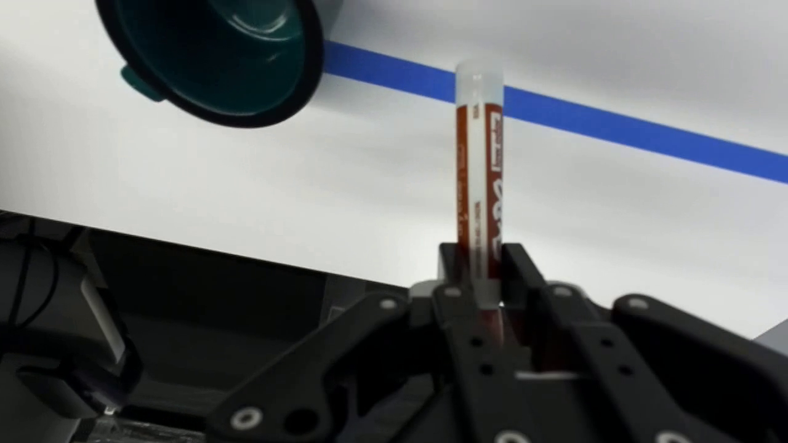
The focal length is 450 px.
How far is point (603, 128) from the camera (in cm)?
33.3
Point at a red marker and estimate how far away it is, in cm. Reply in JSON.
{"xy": [478, 167], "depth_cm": 15.9}
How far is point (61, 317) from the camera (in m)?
0.990
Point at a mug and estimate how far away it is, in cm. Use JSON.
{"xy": [316, 68], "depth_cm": 21.9}
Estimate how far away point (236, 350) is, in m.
0.987
